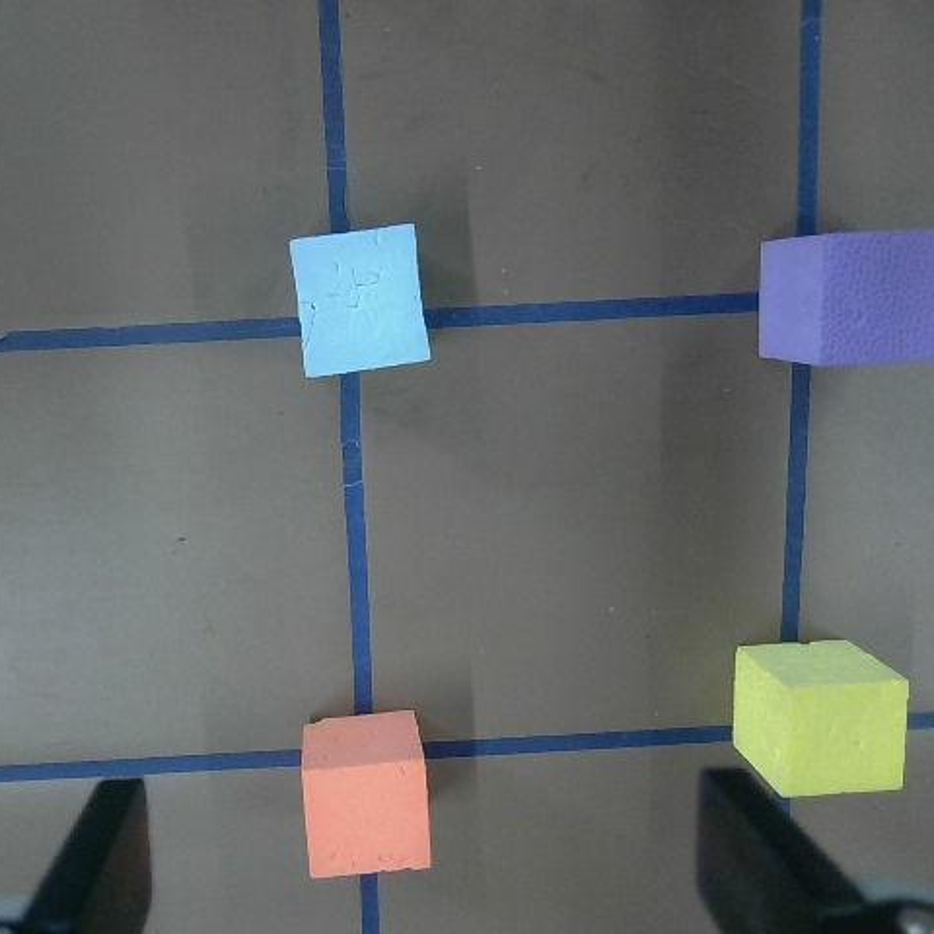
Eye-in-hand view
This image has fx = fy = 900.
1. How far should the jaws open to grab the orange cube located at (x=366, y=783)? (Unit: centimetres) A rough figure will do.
Around 6 centimetres
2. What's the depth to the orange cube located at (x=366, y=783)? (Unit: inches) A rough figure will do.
Around 18 inches
